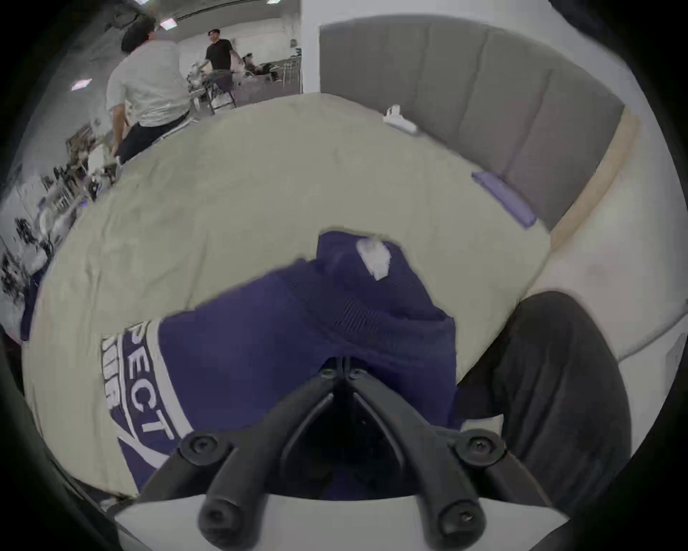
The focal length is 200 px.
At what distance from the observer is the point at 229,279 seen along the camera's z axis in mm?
198

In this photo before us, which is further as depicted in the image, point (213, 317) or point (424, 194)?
point (424, 194)

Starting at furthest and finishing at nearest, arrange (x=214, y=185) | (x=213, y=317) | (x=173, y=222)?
(x=214, y=185) > (x=173, y=222) > (x=213, y=317)

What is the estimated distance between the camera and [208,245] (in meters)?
0.22

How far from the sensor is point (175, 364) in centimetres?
12.7

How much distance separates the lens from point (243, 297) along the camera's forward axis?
0.18 m

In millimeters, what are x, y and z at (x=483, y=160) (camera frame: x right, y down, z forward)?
(335, -277, 362)

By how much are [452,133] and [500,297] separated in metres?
0.44

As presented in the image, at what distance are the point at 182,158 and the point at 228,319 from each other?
0.47 m

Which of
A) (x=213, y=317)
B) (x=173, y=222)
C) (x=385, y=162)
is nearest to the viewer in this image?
(x=213, y=317)

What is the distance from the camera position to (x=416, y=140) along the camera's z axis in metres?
0.44

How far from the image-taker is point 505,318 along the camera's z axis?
197 millimetres

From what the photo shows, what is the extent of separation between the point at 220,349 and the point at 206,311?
49mm

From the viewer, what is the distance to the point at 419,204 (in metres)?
0.28

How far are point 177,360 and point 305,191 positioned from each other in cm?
26.4

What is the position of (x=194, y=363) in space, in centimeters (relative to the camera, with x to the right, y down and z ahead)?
(-12.6, 7.4, 13.0)

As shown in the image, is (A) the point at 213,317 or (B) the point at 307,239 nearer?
(A) the point at 213,317

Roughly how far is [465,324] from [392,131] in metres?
0.52

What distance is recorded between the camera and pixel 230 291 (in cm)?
18.7

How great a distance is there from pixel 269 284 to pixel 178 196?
281 mm

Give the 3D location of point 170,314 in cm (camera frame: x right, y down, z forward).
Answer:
(-19.3, 4.3, 16.9)

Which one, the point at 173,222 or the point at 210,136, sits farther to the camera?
the point at 210,136

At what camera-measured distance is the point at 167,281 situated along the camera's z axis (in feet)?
0.61
